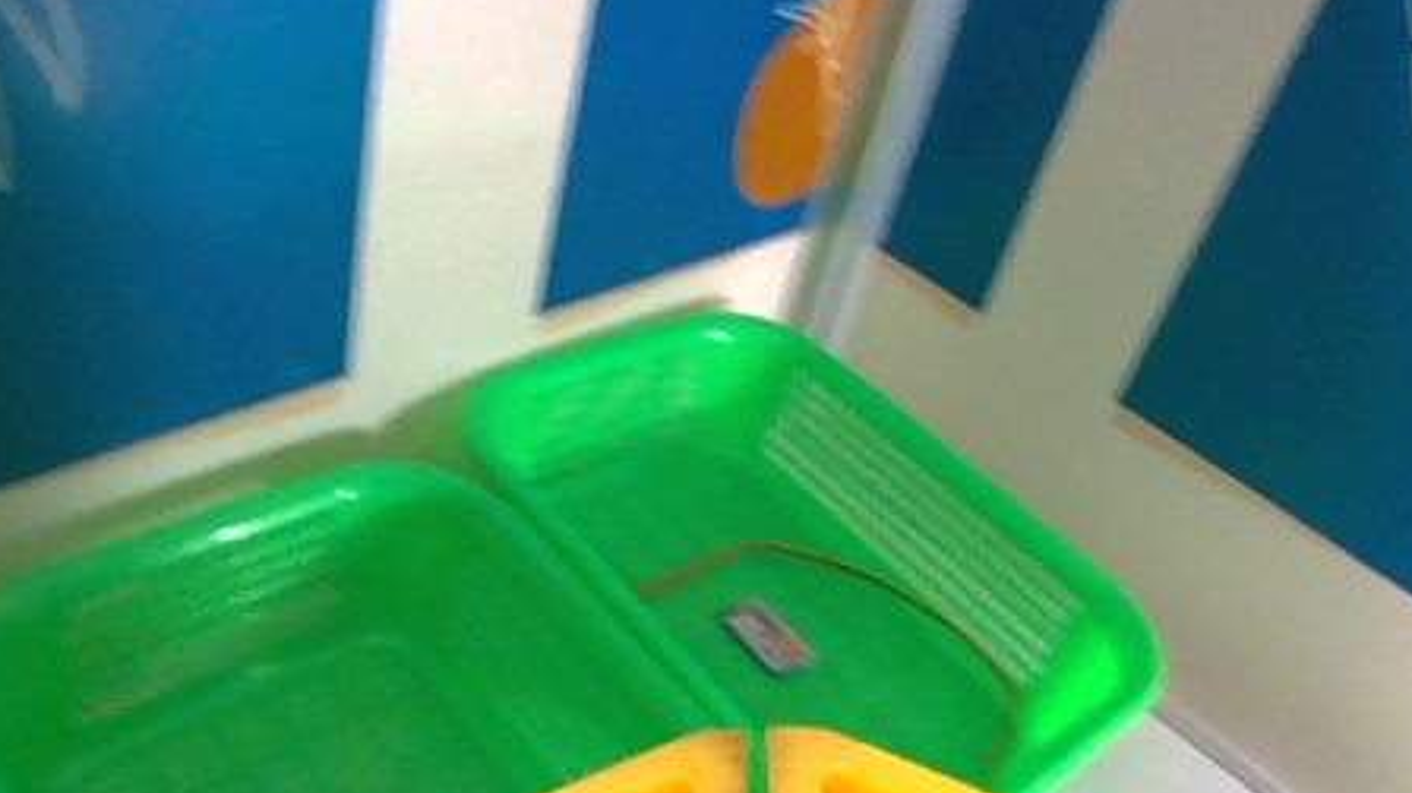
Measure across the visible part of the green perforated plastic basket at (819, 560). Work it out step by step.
Real size ≈ 37.3 cm
Edge pixels: (557, 350), (1070, 766)
Apparent size = √((1070 − 557)² + (766 − 350)²) = 660 px
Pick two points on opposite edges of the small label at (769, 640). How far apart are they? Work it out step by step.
Real size ≈ 5.1 cm
Edge pixels: (736, 607), (796, 667)
Apparent size = √((796 − 736)² + (667 − 607)²) = 85 px
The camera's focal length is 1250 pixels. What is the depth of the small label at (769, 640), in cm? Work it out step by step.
Distance = focal length × real size / apparent size = 1250 × 5.1 / 85 = 75.0 cm
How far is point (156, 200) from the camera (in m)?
0.515
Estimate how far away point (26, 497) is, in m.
0.546
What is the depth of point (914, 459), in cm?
78.2
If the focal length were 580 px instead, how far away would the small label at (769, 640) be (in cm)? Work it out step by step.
Distance = focal length × real size / apparent size = 580 × 5.1 / 85 = 34.8 cm
